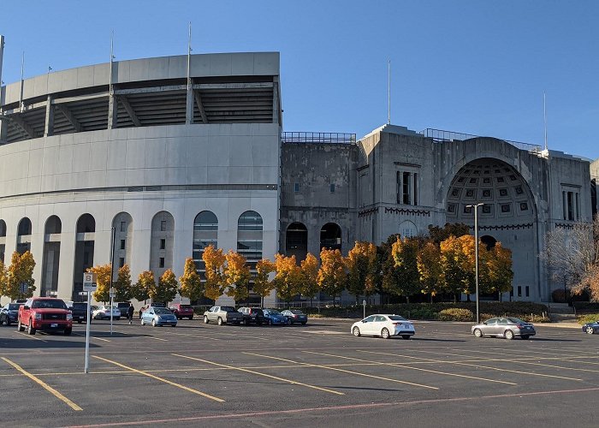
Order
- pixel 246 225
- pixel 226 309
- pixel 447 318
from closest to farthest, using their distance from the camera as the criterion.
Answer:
1. pixel 226 309
2. pixel 447 318
3. pixel 246 225

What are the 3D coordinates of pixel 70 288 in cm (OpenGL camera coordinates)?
(-2822, -923, -7306)

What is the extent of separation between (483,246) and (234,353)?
41.2m

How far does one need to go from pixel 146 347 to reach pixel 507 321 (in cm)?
2165

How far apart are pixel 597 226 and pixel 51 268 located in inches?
2659

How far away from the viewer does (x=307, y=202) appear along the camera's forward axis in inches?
3120

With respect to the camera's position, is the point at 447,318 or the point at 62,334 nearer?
the point at 62,334

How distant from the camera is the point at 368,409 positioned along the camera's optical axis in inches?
444

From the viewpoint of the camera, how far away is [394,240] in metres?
63.2

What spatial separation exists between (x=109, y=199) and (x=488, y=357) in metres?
59.4

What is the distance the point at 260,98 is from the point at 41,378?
216ft

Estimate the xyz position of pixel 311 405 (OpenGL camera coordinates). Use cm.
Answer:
(23, -375, -1161)

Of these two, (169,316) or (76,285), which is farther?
(76,285)

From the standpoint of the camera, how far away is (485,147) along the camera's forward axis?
255 feet

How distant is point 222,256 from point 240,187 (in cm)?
1108

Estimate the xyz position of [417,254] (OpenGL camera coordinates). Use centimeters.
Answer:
(1143, -395, -5756)

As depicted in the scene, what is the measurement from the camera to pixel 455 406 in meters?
11.7

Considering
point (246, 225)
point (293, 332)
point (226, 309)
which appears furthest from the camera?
point (246, 225)

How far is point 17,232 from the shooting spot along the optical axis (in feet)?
258

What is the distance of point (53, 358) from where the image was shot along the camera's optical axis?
19.2 metres

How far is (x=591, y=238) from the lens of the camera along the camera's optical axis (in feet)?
225

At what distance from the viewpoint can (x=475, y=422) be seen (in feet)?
33.5

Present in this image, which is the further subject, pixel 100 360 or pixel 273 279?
pixel 273 279
